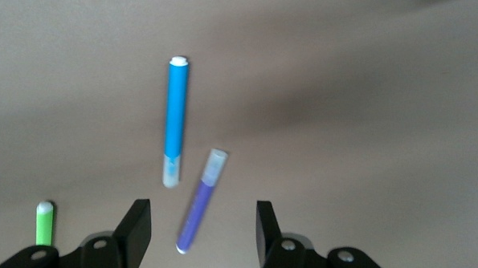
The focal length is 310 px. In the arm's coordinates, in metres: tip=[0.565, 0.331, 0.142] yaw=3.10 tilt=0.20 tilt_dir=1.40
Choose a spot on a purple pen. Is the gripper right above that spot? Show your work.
Purple pen: at (199, 203)
Spot straight below the gripper: (217, 118)
Error right in the image ≈ -0.019 m
Error up in the image ≈ -0.094 m
Image right, in the arm's axes = (cos(yaw), sin(yaw)) = (cos(3.10), sin(3.10)) = (-0.999, 0.042)
Image up, in the arm's axes = (-sin(yaw), cos(yaw)) = (-0.042, -0.999)
Move = error right × image right + error up × image up = -0.019 × (-0.999, 0.042) + (-0.094) × (-0.042, -0.999) = (0.023, 0.093) m
Goal = tip + move = (0.565, 0.331) + (0.023, 0.093) = (0.588, 0.424) m
Distance to move = √(0.023² + 0.093²) = 0.096 m
Lined up (within 0.02 m)? 0.096 ≥ 0.02, so no
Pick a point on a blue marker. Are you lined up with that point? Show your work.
Blue marker: at (175, 119)
Spot straight below the gripper: (217, 118)
Error right in the image ≈ -0.038 m
Error up in the image ≈ 0.002 m
Image right, in the arm's axes = (cos(yaw), sin(yaw)) = (cos(3.10), sin(3.10)) = (-0.999, 0.042)
Image up, in the arm's axes = (-sin(yaw), cos(yaw)) = (-0.042, -0.999)
Move = error right × image right + error up × image up = -0.038 × (-0.999, 0.042) + 0.002 × (-0.042, -0.999) = (0.038, -0.004) m
Goal = tip + move = (0.565, 0.331) + (0.038, -0.004) = (0.603, 0.327) m
Distance to move = √(0.038² + (-0.004)²) = 0.038 m
Lined up (within 0.02 m)? 0.038 ≥ 0.02, so no
